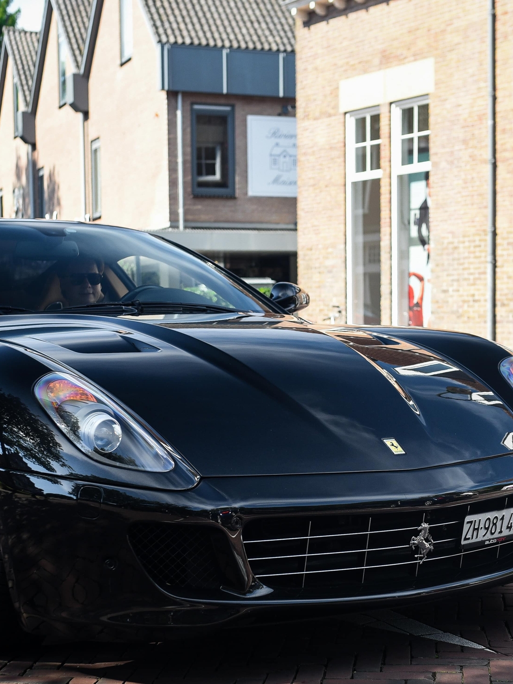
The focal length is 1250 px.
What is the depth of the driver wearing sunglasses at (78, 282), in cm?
501.6
